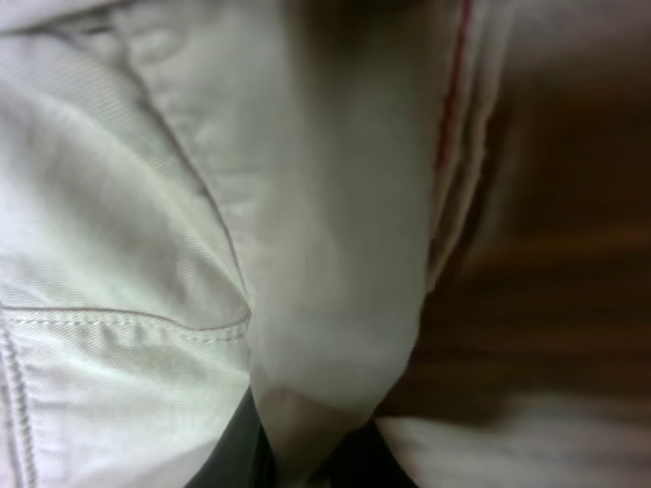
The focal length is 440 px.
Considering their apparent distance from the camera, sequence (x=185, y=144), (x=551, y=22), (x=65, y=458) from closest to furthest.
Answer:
(x=551, y=22), (x=185, y=144), (x=65, y=458)

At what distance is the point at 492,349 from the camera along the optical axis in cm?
8.8

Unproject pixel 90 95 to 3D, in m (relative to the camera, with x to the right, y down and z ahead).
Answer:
(-0.056, -0.035, 0.100)

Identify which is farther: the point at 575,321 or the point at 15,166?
the point at 15,166

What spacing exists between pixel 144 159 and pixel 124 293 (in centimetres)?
3.6

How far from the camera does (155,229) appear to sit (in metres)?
0.105

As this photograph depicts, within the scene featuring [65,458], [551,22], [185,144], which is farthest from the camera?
[65,458]

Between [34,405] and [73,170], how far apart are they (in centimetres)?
8.3

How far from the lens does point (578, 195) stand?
7.6 centimetres

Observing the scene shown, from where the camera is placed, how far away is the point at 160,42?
3.60 inches

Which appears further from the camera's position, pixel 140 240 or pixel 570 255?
pixel 140 240

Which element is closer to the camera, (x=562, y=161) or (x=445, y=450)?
(x=562, y=161)

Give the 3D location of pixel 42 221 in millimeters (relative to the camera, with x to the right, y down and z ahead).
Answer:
(-76, -6, 114)

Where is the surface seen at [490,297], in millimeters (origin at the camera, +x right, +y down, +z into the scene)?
(31, 10, 85)

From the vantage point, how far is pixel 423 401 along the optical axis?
96 millimetres

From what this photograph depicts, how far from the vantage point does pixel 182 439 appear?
0.397 feet

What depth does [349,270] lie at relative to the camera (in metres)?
0.093

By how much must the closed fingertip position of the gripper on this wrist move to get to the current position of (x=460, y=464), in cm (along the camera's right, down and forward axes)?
(3.5, 1.4, 0.2)

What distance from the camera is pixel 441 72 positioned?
0.255 ft

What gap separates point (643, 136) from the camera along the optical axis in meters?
0.071

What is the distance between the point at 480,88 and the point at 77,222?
3.91 inches

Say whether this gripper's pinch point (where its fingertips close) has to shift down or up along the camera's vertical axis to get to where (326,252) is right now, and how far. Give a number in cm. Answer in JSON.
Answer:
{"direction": "up", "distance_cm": 3.3}

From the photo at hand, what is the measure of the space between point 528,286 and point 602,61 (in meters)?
0.039

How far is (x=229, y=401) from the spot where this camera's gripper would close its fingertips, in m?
0.025

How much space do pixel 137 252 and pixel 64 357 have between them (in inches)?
1.87

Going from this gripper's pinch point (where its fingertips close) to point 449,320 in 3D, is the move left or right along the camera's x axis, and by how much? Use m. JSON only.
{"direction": "right", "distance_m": 0.030}

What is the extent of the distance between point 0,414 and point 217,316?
0.336 ft
